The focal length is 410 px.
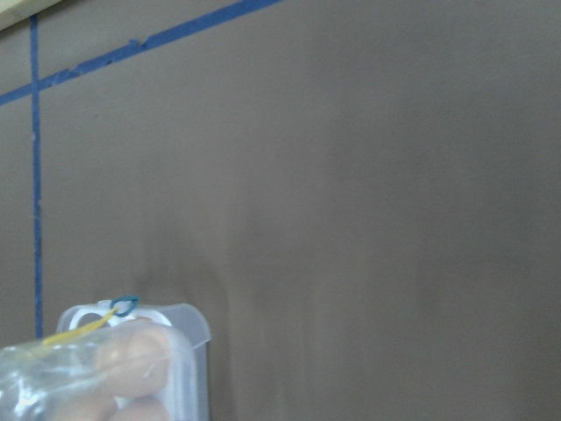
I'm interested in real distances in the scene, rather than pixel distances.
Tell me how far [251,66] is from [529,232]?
0.595 ft

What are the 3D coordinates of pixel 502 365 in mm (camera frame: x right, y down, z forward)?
(102, 72, 187)

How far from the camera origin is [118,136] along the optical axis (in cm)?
30.9

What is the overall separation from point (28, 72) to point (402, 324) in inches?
14.91

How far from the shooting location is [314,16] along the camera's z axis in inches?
9.33

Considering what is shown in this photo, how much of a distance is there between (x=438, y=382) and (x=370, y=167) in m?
0.114

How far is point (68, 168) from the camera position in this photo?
0.335 meters

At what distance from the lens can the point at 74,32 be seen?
337 mm

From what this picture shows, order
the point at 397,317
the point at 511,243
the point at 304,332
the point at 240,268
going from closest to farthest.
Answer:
1. the point at 511,243
2. the point at 397,317
3. the point at 304,332
4. the point at 240,268

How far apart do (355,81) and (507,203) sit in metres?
0.100

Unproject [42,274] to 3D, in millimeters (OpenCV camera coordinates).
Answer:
(-205, 56, 347)

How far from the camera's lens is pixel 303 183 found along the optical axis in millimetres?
236

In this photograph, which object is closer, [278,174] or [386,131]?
[386,131]

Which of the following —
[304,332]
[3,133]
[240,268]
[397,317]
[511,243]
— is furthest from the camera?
[3,133]

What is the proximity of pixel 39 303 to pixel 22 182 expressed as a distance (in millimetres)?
109

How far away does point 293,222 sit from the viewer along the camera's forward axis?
23.9cm

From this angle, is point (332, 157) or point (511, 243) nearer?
point (511, 243)

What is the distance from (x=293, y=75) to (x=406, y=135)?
0.078 m

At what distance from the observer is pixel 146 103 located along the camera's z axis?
29.6cm

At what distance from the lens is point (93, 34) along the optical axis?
12.85 inches

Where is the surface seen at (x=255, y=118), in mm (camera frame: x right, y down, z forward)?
(-16, -56, 253)

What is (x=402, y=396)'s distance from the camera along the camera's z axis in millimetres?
208
